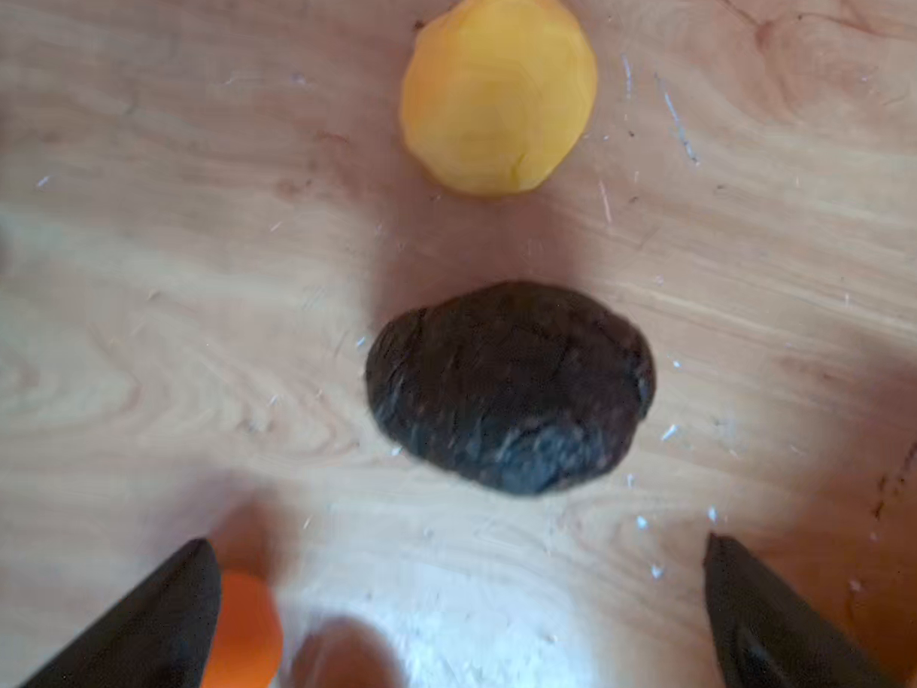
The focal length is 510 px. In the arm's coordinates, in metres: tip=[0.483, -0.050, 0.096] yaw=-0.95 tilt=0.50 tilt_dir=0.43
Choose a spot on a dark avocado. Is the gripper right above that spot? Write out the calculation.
Dark avocado: pixel (511, 388)
Going straight down, the gripper lands at: (438, 484)
Offset right in the picture ~ 0.017 m
Offset up in the picture ~ 0.025 m
Picture right, in the arm's axes = (cos(yaw), sin(yaw)) = (cos(-0.95), sin(-0.95)) = (0.582, -0.813)
Picture up, in the arm's axes = (-sin(yaw), cos(yaw)) = (0.813, 0.582)
Move = offset right * picture right + offset up * picture up = 0.017 * (0.582, -0.813) + 0.025 * (0.813, 0.582) = (0.030, 0.001) m
Goal = tip + move = (0.483, -0.050) + (0.030, 0.001) = (0.513, -0.049) m
Distance to move = sqrt(0.030**2 + 0.001**2) = 0.030 m
Lined up (within 0.02 m)? 0.030 >= 0.02, so no
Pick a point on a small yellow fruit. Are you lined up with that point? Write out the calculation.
Small yellow fruit: pixel (499, 86)
Going straight down, the gripper lands at: (438, 484)
Offset right in the picture ~ 0.015 m
Offset up in the picture ~ 0.095 m
Picture right, in the arm's axes = (cos(yaw), sin(yaw)) = (cos(-0.95), sin(-0.95)) = (0.582, -0.813)
Picture up, in the arm's axes = (-sin(yaw), cos(yaw)) = (0.813, 0.582)
Move = offset right * picture right + offset up * picture up = 0.015 * (0.582, -0.813) + 0.095 * (0.813, 0.582) = (0.086, 0.043) m
Goal = tip + move = (0.483, -0.050) + (0.086, 0.043) = (0.569, -0.007) m
Distance to move = sqrt(0.086**2 + 0.043**2) = 0.096 m
Lined up (within 0.02 m)? 0.096 >= 0.02, so no
